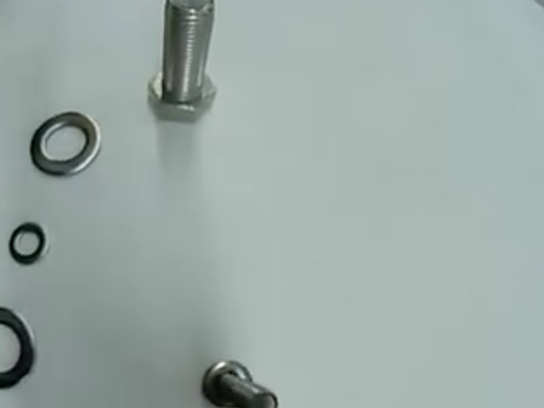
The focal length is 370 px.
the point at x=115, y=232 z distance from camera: 147 millimeters.
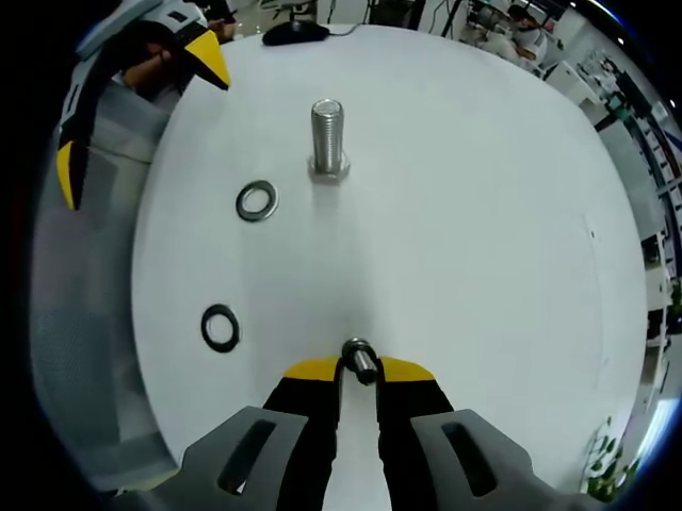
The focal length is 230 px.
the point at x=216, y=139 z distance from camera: 174 millimeters.
